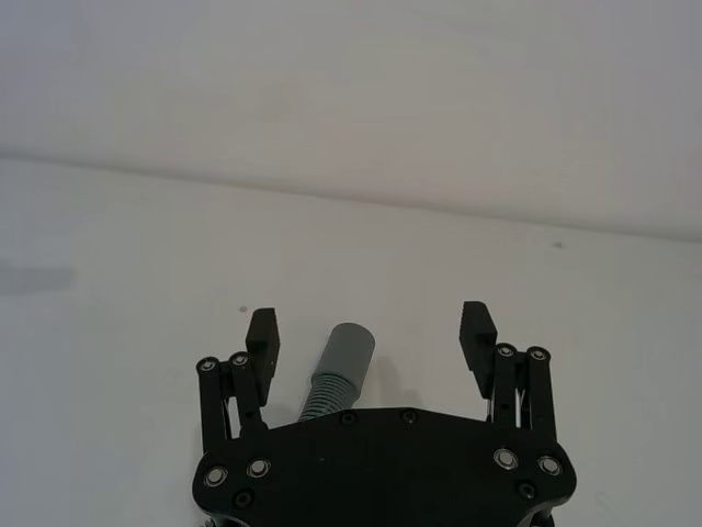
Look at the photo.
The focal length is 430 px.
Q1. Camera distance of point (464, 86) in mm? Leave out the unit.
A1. 326

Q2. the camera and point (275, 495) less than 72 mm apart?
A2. no

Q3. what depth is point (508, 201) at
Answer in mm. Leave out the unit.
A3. 376

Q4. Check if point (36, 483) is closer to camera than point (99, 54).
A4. yes

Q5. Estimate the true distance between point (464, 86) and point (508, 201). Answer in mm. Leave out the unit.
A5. 108

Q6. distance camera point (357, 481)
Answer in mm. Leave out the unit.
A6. 98

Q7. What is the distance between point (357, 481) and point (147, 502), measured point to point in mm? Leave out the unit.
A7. 152

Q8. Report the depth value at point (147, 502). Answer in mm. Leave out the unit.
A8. 199

